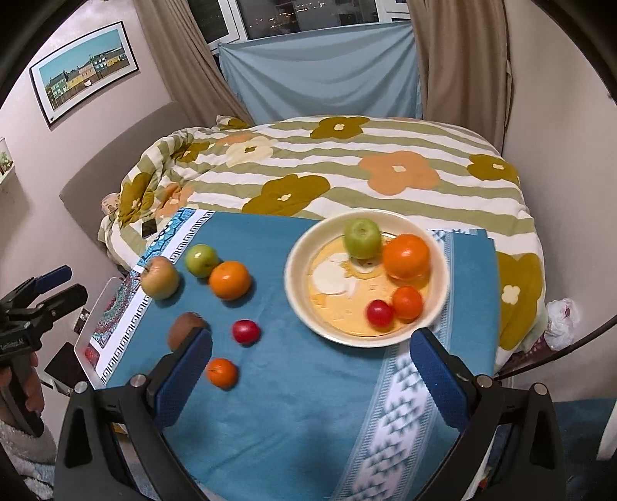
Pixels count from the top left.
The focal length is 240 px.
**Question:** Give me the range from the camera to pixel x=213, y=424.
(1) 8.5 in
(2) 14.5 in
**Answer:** 1

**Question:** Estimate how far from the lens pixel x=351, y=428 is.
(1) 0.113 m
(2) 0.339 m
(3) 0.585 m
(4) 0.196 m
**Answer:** 4

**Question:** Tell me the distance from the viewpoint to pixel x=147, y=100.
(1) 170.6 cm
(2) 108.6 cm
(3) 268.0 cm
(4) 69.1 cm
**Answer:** 2

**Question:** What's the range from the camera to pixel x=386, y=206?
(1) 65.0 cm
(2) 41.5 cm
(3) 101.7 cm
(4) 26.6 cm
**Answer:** 1

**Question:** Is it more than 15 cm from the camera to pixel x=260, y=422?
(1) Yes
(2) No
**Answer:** 1

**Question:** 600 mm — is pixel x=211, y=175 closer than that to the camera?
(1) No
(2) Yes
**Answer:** 1

